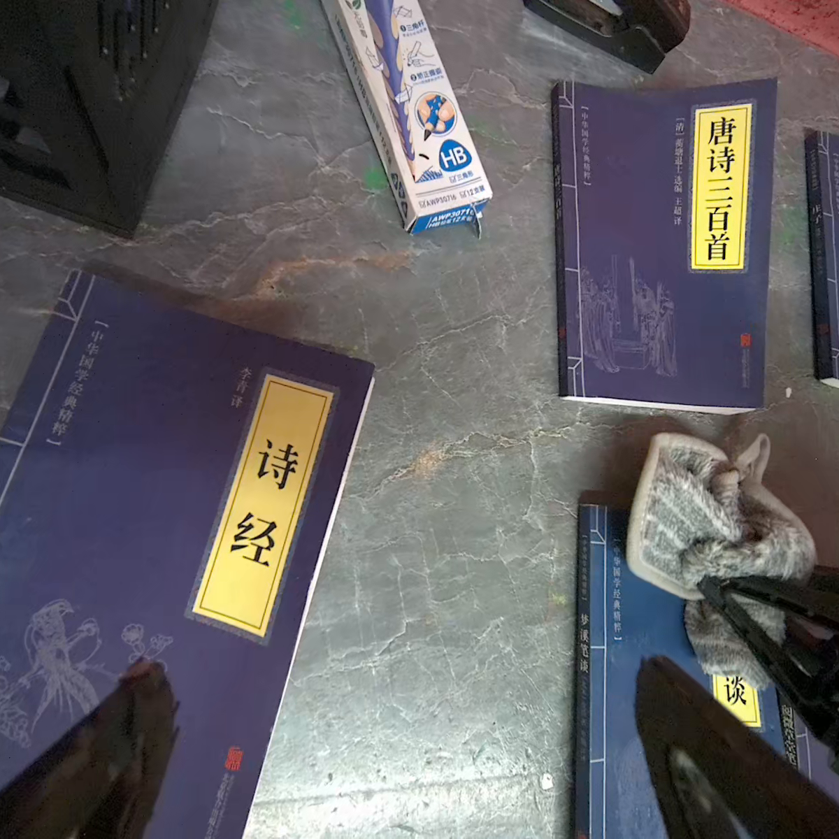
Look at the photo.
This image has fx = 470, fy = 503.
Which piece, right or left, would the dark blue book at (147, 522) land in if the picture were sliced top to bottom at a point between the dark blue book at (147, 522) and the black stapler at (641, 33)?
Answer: Left
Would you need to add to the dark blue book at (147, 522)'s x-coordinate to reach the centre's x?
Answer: Yes
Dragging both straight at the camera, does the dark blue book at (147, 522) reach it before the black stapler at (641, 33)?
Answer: Yes
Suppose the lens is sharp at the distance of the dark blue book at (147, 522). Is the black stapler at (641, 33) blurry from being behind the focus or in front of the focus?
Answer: Behind the focus
